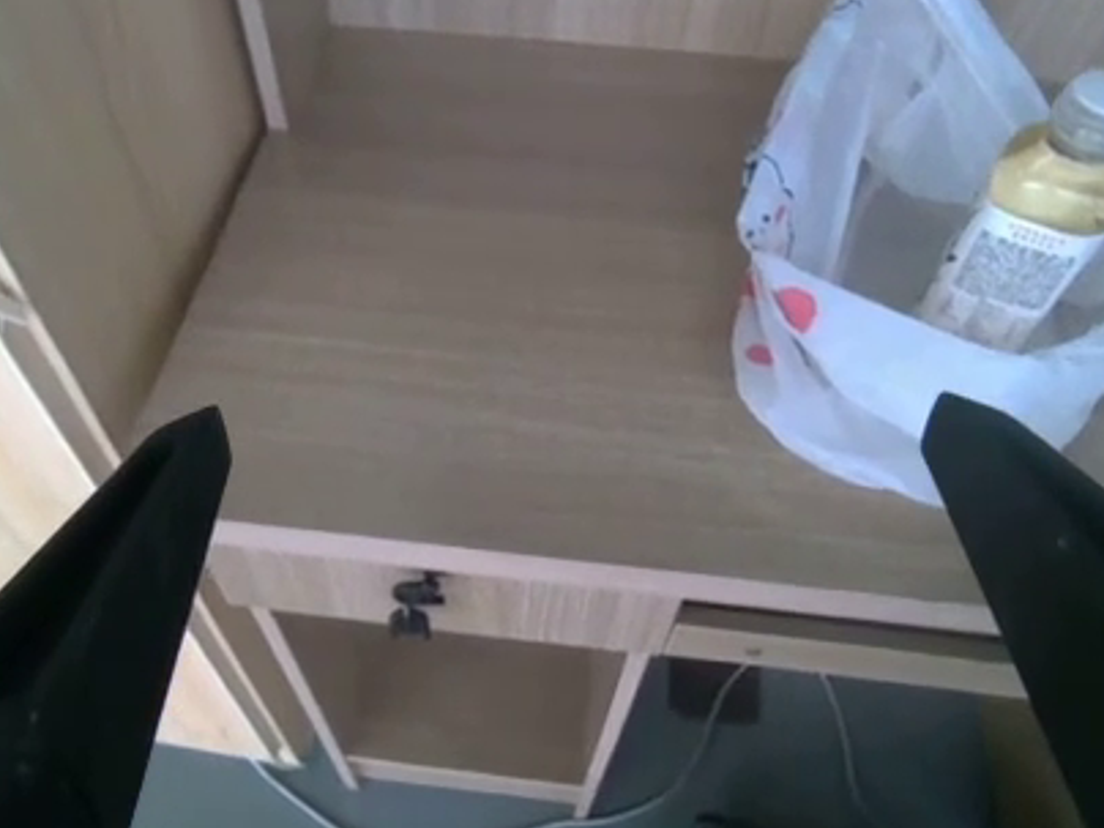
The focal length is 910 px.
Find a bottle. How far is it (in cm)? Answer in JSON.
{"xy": [1050, 209], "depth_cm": 42.1}
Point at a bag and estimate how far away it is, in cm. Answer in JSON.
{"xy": [911, 97], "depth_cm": 58.7}
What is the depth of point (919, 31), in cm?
55.8
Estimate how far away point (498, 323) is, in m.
0.545
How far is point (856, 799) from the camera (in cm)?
106.8
